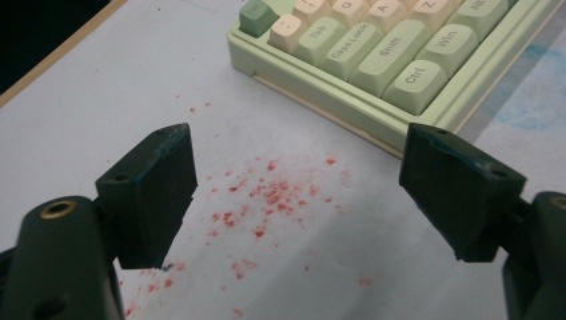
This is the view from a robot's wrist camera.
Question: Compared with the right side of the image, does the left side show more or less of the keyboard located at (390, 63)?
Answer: less

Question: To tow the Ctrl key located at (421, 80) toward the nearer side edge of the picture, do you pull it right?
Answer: yes

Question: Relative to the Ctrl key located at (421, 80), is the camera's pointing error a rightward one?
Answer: no

